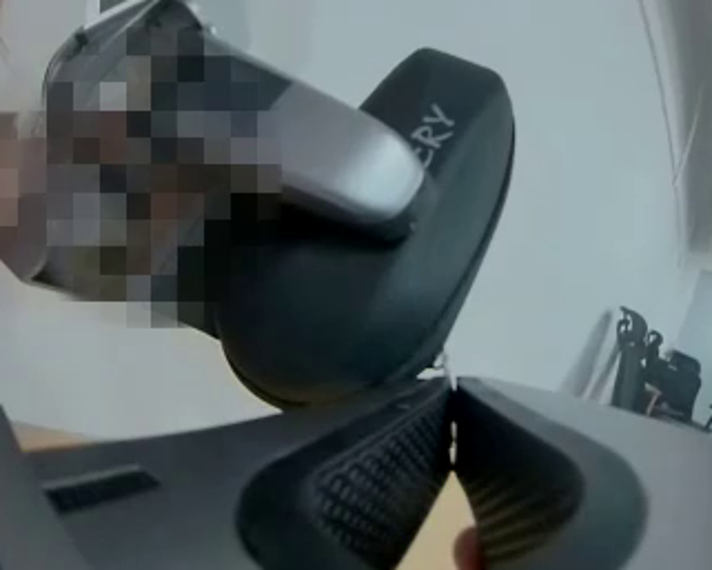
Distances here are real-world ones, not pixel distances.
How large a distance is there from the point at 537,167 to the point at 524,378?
0.69 meters

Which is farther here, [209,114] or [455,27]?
[455,27]

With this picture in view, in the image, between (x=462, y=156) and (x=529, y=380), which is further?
(x=529, y=380)

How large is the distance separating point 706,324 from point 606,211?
4.76 metres

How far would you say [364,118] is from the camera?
0.308 ft

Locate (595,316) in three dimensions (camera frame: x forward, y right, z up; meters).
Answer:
(1.241, 1.019, -0.182)

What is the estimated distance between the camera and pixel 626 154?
881 mm

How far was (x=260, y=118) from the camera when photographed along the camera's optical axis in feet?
0.32

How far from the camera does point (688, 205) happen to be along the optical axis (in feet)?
6.93

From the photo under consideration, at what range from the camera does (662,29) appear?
0.71 m

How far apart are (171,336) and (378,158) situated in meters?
0.39

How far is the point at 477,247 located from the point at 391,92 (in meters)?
0.07

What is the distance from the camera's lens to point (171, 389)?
1.387ft

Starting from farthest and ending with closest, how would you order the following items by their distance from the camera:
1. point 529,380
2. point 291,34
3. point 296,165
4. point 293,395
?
point 529,380 → point 291,34 → point 293,395 → point 296,165

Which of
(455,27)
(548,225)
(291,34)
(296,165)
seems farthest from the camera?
(548,225)

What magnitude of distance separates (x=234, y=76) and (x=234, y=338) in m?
0.09

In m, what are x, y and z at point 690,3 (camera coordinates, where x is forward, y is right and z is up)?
(0.875, 1.908, 1.630)

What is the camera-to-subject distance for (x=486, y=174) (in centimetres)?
11.5

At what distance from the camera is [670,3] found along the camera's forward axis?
0.72 meters

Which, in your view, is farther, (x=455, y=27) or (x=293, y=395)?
(x=455, y=27)

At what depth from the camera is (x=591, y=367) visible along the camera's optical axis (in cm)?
151.2

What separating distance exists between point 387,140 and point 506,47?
56.0 cm

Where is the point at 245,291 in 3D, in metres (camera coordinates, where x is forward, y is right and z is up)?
(0.118, -0.037, -0.003)
